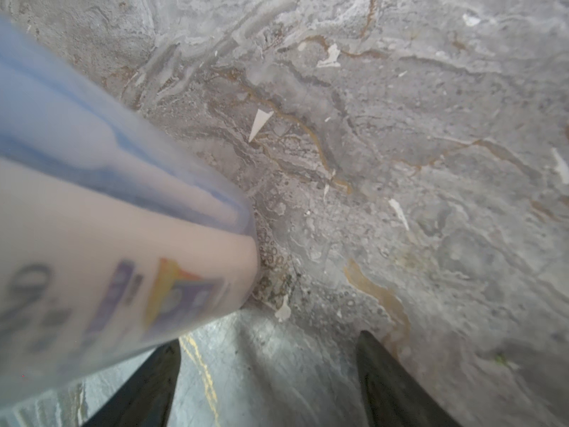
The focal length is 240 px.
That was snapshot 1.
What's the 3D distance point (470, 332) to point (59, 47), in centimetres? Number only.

38.1

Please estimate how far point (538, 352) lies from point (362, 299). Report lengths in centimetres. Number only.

5.7

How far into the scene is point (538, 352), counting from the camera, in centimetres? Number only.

8.7

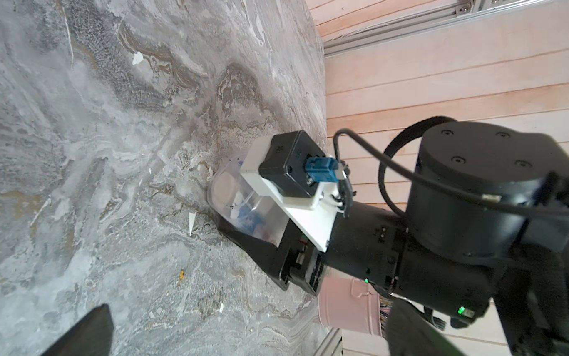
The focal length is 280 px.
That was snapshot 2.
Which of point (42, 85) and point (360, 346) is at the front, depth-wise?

point (42, 85)

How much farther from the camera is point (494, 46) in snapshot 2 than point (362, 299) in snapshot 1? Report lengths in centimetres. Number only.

62.6

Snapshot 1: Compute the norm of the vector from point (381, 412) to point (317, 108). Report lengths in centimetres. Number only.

12.4

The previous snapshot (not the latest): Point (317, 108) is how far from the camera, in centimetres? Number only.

12.8

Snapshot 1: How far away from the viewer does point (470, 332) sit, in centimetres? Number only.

9.3

